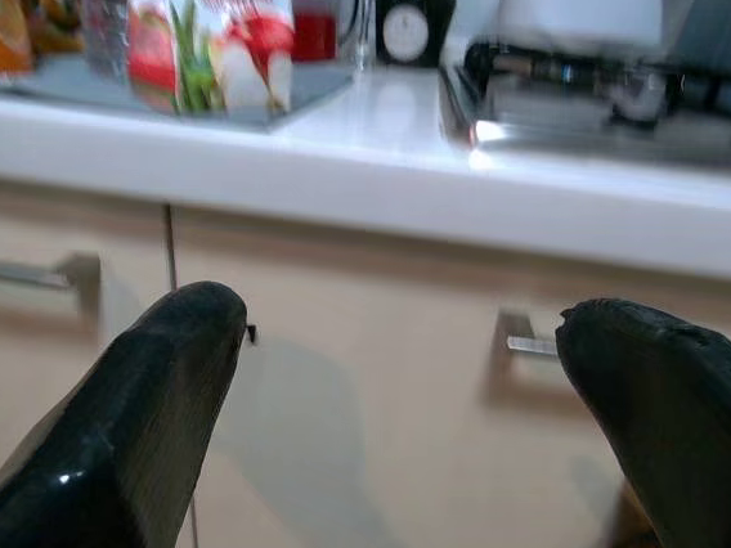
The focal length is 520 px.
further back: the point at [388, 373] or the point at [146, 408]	The point at [388, 373]
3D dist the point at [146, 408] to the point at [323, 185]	20cm
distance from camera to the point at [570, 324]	10cm
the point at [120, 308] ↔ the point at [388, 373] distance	17cm
